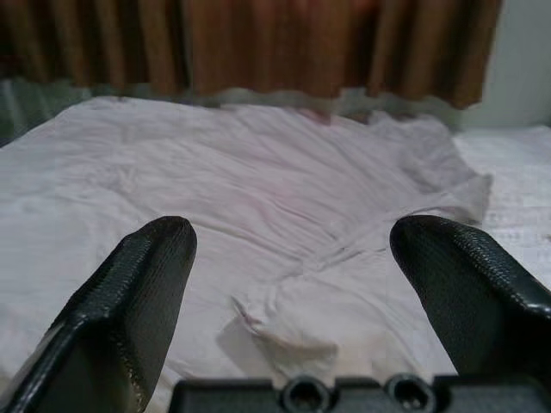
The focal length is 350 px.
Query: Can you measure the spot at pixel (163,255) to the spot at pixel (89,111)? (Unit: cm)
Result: roughly 118.0 centimetres
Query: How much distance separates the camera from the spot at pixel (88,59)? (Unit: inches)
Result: roughly 41.7 inches
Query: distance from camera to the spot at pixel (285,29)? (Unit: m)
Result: roughly 1.049 metres
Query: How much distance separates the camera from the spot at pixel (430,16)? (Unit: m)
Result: roughly 0.968 metres
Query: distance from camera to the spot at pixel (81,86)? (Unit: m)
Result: roughly 1.083 metres
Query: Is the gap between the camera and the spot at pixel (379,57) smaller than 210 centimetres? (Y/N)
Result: Y
